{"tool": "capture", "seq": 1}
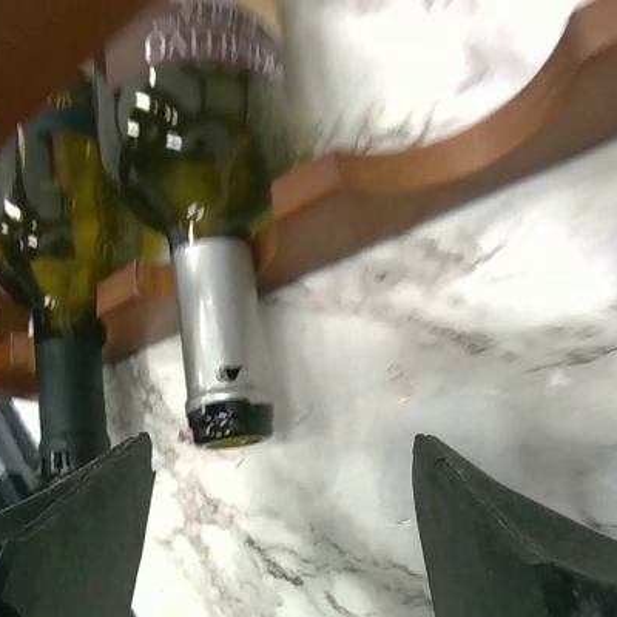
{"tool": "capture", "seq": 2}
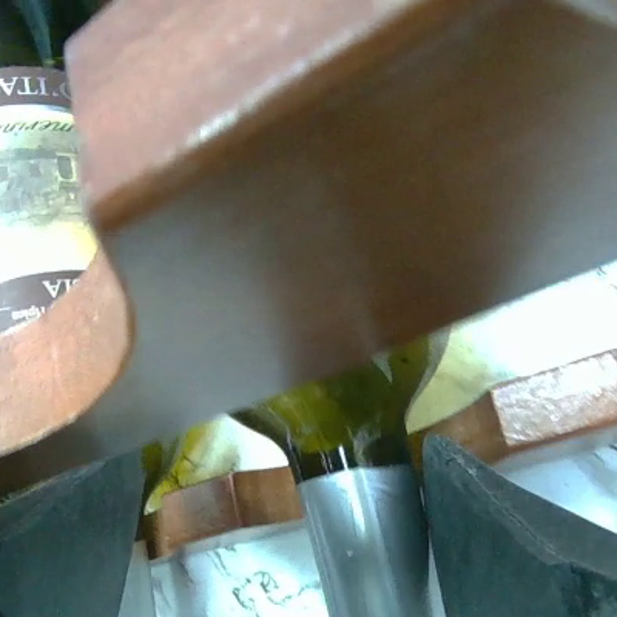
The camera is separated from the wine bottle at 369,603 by 12.7 cm.
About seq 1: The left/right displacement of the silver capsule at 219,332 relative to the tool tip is 2.1 cm left.
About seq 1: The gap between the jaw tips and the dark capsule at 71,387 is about 14.0 cm.
